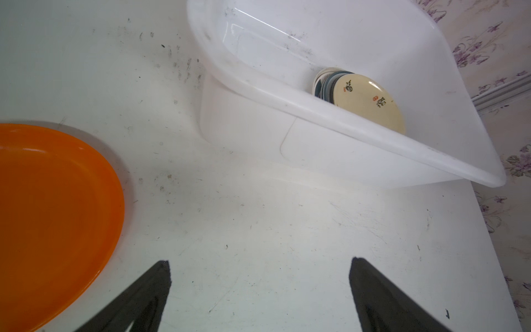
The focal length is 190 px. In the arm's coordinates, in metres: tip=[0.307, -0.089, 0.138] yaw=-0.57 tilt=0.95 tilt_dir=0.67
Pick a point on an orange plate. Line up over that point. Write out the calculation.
Orange plate: pixel (61, 195)
Spot straight below the gripper: (213, 258)
Offset right in the image ≈ -0.136 m
Offset up in the image ≈ 0.048 m
Image right, in the arm's axes = (cos(yaw), sin(yaw)) = (cos(-0.57), sin(-0.57)) = (0.842, -0.540)
Image up, in the arm's axes = (-sin(yaw), cos(yaw)) = (0.540, 0.842)
Move = offset right × image right + offset up × image up = -0.136 × (0.842, -0.540) + 0.048 × (0.540, 0.842) = (-0.089, 0.114) m
Target = tip + move = (0.307, -0.089) + (-0.089, 0.114) = (0.218, 0.025) m
Distance to move = √((-0.089)² + 0.114²) = 0.145 m
Lined up before the move (within 0.02 m)? 0.145 ≥ 0.02, so no
